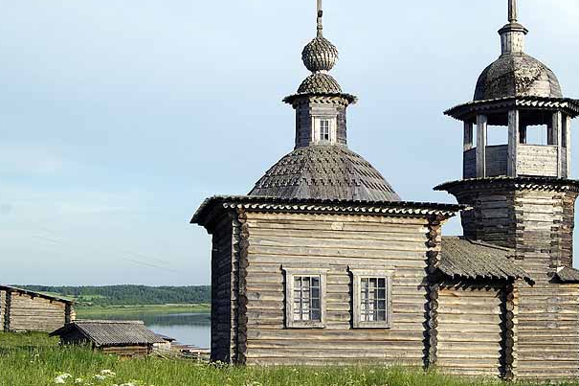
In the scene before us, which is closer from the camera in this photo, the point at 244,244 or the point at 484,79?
the point at 244,244

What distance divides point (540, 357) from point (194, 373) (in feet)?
44.6

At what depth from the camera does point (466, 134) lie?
91.8 feet

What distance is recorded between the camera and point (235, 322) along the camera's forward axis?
22021mm

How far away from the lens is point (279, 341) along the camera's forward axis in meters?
22.0

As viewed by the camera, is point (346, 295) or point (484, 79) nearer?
point (346, 295)

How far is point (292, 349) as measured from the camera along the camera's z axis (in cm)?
2209

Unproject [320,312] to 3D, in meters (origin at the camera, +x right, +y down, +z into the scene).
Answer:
(0.77, 2.98, 22.29)

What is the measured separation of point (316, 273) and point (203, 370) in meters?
7.38

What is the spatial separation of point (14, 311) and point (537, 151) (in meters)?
35.1

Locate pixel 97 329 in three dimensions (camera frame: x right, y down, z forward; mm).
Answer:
(-8950, 6377, 42492)

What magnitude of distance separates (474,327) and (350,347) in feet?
12.2

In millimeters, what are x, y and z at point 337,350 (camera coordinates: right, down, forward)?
(1197, 3904, 22257)

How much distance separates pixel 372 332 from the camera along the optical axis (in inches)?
884

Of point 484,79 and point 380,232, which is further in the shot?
point 484,79

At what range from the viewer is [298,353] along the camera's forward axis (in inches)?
869

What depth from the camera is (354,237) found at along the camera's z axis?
22554mm

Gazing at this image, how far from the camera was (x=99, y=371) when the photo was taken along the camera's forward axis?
14013 mm

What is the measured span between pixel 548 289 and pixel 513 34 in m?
8.37

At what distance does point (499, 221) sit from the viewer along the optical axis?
26282 mm

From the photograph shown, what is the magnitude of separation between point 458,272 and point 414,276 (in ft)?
3.71
